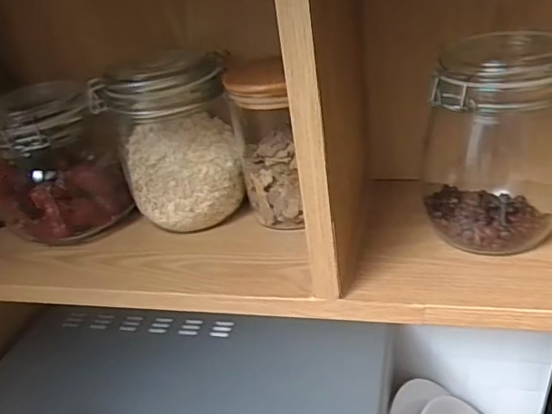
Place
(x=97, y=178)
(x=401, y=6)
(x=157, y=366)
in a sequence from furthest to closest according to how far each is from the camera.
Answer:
(x=157, y=366) > (x=97, y=178) > (x=401, y=6)

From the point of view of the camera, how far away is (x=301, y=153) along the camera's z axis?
31.1cm

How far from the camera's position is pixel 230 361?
58.2 cm

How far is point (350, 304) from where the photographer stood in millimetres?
354

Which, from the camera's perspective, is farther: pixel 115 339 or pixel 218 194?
pixel 115 339

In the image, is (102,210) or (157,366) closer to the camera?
(102,210)

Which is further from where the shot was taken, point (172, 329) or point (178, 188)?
point (172, 329)

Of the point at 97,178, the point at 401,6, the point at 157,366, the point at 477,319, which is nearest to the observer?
the point at 477,319

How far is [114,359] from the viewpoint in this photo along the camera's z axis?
592 mm

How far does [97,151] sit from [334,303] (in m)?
0.253

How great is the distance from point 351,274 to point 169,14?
28.1 centimetres

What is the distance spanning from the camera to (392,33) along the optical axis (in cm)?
43.9

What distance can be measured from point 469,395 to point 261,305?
41.7 centimetres

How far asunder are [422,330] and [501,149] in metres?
0.320

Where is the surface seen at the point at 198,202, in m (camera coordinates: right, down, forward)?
(-0.065, -0.002, 0.450)

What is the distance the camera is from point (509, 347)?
0.598 m

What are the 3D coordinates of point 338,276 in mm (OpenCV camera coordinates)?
(43, 48, 352)

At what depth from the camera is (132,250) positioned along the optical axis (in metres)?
0.451

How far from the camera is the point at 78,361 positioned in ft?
1.960

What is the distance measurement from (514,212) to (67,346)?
50.7cm

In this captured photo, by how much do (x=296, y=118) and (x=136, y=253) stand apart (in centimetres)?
21.5

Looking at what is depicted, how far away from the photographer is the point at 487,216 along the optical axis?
38.2cm

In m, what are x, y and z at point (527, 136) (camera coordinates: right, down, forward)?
(0.171, -0.047, 0.348)
